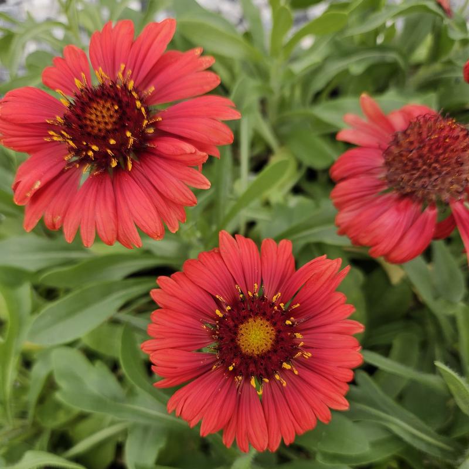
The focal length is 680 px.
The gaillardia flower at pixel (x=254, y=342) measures 3 in across.
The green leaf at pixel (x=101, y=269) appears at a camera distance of 10 in.
